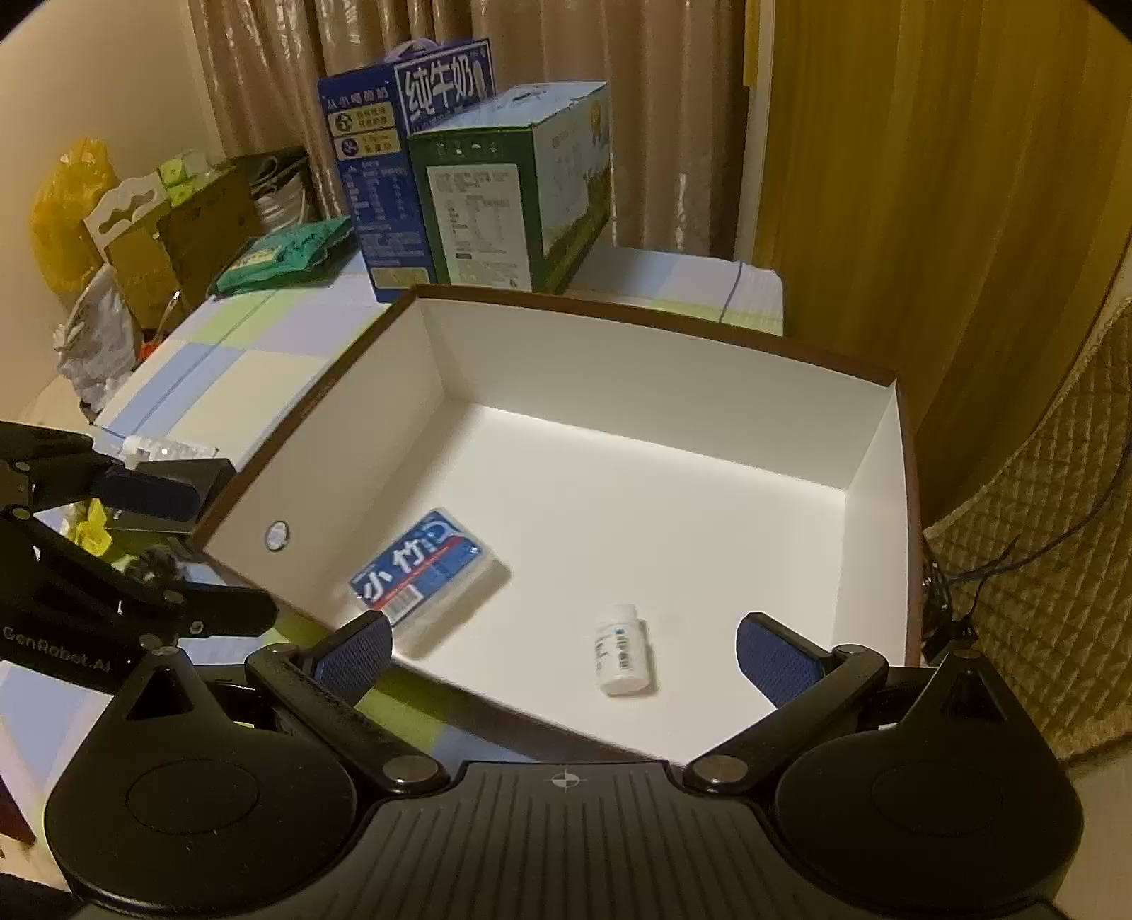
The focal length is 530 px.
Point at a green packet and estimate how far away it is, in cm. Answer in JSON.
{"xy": [287, 255], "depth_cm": 60.4}
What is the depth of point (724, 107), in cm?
98.5
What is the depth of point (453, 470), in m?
0.40
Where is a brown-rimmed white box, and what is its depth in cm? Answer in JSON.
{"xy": [877, 461], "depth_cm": 29.3}
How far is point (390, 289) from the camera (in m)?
0.56
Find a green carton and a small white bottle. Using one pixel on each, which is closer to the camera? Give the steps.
Green carton: pixel (509, 185), depth ≈ 41.7 cm
Small white bottle: pixel (622, 649), depth ≈ 28.1 cm
Compare the depths: 28.1 < 41.7
Closer to the camera: small white bottle
